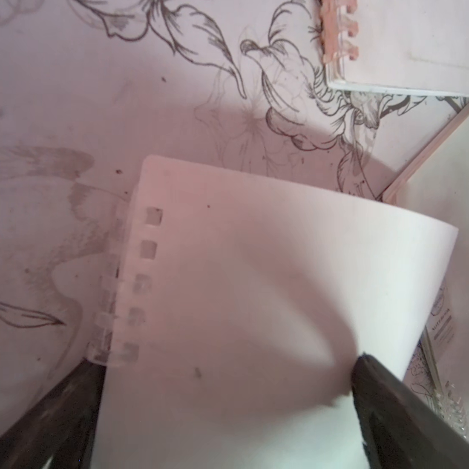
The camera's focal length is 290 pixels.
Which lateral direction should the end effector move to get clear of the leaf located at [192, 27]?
Right
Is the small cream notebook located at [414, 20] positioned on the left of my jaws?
Nope
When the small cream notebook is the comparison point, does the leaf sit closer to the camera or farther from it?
Closer
